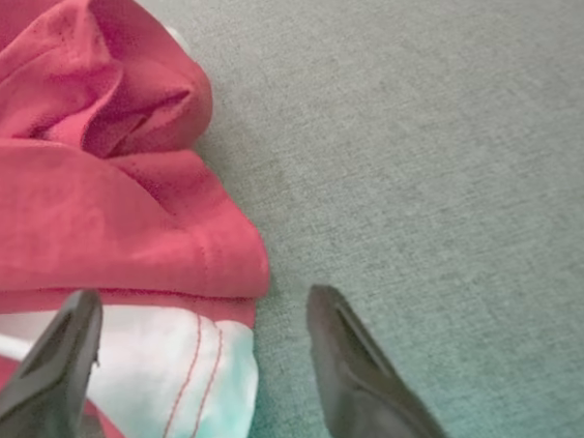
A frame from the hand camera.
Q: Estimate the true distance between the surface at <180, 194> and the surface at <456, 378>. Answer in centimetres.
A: It's about 9.1 cm.
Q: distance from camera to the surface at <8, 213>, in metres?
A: Depth: 0.127 m.
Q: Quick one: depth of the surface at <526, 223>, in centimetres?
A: 15.5 cm.
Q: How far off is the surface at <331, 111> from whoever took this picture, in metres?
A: 0.201 m.
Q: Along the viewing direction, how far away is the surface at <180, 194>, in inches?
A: The depth is 6.2 in.
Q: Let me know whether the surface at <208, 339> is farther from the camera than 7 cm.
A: yes
